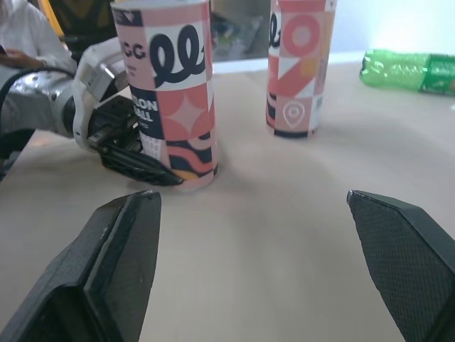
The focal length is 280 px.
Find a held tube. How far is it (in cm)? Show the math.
Location: (175, 92)
Opposite edges: (132, 95), (213, 91)
Span in the image = √((213 − 132)² + (95 − 91)²) = 81 px
Real span ≈ 6.4 cm
Distance from the camera = focal length × real span ÷ span in the image = 280 × 6.4 ÷ 81 = 22.1 cm
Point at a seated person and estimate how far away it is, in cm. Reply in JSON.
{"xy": [28, 35], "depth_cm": 127.0}
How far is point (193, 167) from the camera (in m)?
0.25
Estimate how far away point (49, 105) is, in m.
0.27
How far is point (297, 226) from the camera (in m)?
0.22
